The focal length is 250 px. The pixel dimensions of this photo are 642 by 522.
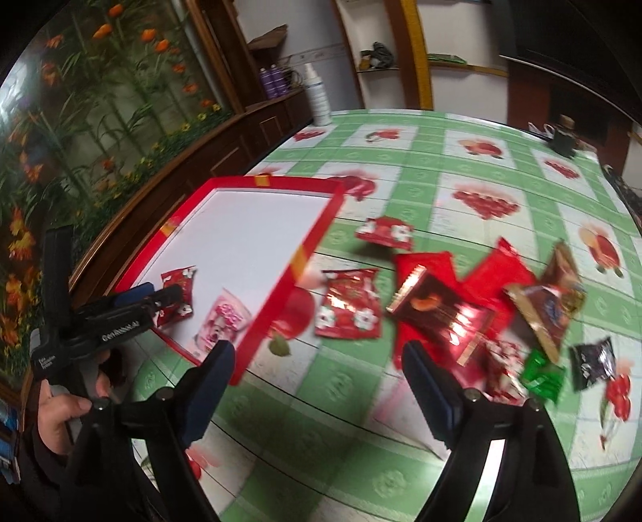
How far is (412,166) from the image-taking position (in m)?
0.33

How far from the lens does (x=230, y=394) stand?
19.4 cm

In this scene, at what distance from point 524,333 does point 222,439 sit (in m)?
0.28

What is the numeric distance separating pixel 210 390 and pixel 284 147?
1.760ft

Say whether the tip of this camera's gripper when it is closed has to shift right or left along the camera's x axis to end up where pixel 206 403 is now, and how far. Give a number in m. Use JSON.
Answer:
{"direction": "left", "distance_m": 0.044}

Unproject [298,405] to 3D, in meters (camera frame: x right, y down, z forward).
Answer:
(-0.014, 0.102, 0.176)

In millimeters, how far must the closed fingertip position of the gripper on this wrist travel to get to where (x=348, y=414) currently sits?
78

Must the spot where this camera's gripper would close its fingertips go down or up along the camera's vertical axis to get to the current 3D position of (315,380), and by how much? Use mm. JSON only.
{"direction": "down", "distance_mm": 47}

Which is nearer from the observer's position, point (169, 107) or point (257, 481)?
point (257, 481)

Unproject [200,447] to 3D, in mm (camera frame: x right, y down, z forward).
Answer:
(-106, 154, 166)

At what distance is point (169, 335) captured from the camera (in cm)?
24.3

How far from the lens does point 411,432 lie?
142mm

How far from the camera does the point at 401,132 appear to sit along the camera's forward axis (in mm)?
422

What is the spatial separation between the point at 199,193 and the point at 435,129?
1.597 ft

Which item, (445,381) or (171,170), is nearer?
(445,381)

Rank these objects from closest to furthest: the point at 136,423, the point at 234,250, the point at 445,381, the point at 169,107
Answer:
the point at 136,423, the point at 445,381, the point at 234,250, the point at 169,107

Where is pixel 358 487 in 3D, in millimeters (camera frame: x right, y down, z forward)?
(30, 149, 125)

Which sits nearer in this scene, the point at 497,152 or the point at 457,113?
the point at 497,152

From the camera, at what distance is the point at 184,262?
31.3 centimetres

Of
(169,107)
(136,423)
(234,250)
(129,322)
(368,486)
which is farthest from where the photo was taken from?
(169,107)

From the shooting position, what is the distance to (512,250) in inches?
7.38

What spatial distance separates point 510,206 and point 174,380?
45.1 cm

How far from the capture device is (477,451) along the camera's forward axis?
45mm

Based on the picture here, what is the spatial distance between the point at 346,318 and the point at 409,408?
9.1 centimetres

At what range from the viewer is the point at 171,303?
213 mm

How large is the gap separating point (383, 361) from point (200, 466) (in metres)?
0.19

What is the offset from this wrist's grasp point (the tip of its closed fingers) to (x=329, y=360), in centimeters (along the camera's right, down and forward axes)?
(0.9, 3.2, 6.5)
